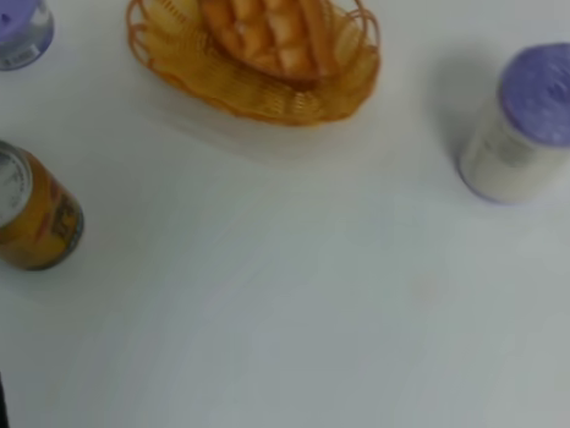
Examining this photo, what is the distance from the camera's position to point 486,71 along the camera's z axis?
0.534 m

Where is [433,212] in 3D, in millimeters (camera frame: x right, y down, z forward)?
(100, -1, 504)

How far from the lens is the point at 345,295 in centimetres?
48.9

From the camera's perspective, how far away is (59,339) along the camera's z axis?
489mm

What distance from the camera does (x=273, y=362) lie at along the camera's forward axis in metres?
0.477

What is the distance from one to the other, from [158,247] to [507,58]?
0.279 m

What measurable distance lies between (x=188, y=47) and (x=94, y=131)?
0.300ft

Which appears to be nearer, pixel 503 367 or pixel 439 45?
pixel 503 367

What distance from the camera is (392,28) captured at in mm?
550

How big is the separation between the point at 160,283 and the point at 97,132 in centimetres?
12.3

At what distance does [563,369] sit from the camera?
18.33 inches

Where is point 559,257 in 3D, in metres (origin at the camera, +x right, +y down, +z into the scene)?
(0.179, 0.028, 0.489)

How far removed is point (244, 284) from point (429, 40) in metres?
0.222

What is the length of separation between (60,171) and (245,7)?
0.173 metres

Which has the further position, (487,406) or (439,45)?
(439,45)

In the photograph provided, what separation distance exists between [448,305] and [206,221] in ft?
0.561

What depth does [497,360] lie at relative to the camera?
0.470 m

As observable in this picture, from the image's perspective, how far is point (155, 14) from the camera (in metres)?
0.529

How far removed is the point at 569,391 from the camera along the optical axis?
1.513 ft

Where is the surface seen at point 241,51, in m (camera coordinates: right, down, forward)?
(-0.028, -0.106, 0.491)
